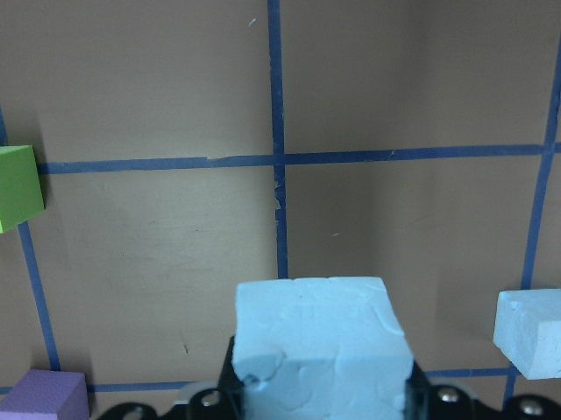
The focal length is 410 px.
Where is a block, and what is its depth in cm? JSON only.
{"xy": [322, 352], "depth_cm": 13.4}
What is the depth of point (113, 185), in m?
0.367
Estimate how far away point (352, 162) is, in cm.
36.3
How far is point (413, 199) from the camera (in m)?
0.373
